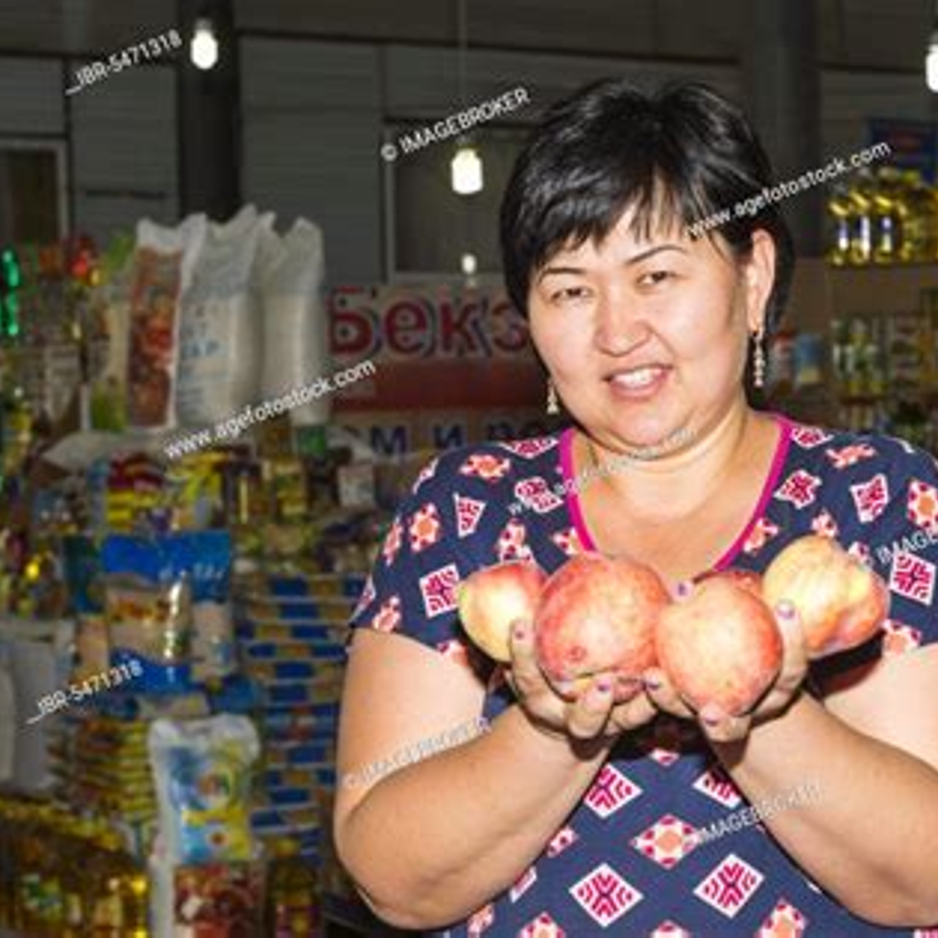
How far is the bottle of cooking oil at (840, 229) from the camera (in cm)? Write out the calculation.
Opposite edges: (840, 184), (840, 264)
Actual size ≈ 34.7 cm
Size in pixels = 264 - 184 = 80 px
Focal length ≈ 2380 px
Depth = focal length * actual size / size in pixels = 2380 * 34.7 / 80 = 1032.3 cm
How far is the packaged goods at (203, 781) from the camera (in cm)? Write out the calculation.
Opposite edges: (203, 717), (203, 864)
Actual size ≈ 32.5 cm
Size in pixels = 864 - 717 = 147 px
Depth = focal length * actual size / size in pixels = 2380 * 32.5 / 147 = 526.2 cm
